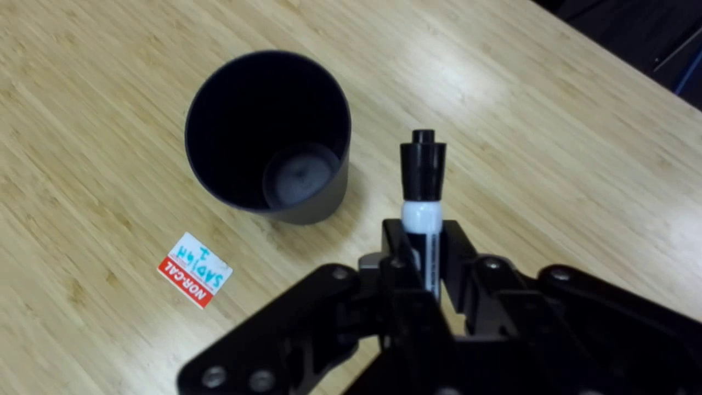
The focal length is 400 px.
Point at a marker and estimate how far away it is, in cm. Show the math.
Pixel: (423, 152)
Endpoints: (401, 213), (441, 215)
Apparent size = √((441 − 401)² + (215 − 213)²) = 40 px
True size ≈ 1.6 cm
Depth = focal length × true size ÷ apparent size = 400 × 1.6 ÷ 40 = 16.0 cm
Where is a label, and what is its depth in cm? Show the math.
Pixel: (193, 267)
Endpoints: (171, 250), (218, 290)
Apparent size = √((218 − 171)² + (290 − 250)²) = 62 px
True size ≈ 5.1 cm
Depth = focal length × true size ÷ apparent size = 400 × 5.1 ÷ 62 = 32.9 cm
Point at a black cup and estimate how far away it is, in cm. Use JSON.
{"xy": [269, 117], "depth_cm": 27.1}
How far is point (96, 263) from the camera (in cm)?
32.4
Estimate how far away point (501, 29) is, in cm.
33.0
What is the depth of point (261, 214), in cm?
19.4
